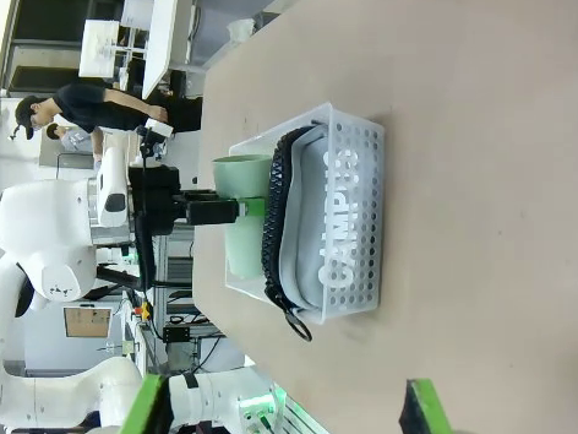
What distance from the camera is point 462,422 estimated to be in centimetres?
33.2

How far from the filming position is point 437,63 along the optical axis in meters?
0.383

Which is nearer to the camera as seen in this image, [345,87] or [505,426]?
[505,426]

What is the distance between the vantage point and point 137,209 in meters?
0.506

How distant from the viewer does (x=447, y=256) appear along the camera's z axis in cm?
37.0

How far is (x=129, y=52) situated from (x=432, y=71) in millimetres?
5226

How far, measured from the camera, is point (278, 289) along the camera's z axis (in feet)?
1.439

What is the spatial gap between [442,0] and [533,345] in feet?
1.023

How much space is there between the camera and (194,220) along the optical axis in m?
0.519

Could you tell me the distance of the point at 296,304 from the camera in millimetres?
432

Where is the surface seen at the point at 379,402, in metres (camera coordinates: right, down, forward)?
(0.098, 0.194, 0.435)

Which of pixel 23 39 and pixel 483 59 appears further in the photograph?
pixel 23 39

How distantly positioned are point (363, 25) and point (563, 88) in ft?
0.924

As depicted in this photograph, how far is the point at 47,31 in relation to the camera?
5298 mm

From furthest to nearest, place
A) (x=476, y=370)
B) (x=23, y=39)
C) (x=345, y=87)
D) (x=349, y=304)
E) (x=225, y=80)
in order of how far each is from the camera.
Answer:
(x=23, y=39) → (x=225, y=80) → (x=345, y=87) → (x=349, y=304) → (x=476, y=370)

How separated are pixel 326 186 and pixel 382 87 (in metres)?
0.128

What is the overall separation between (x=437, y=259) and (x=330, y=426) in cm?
27.3

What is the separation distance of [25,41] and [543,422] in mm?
6902

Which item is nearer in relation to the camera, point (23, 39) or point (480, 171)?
point (480, 171)

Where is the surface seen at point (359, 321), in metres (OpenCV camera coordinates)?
(0.079, 0.115, 0.477)

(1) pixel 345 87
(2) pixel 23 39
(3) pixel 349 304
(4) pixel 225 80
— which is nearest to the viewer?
(3) pixel 349 304

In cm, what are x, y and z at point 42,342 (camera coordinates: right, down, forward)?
(-271.8, 135.8, 422.5)

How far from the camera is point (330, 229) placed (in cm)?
41.2
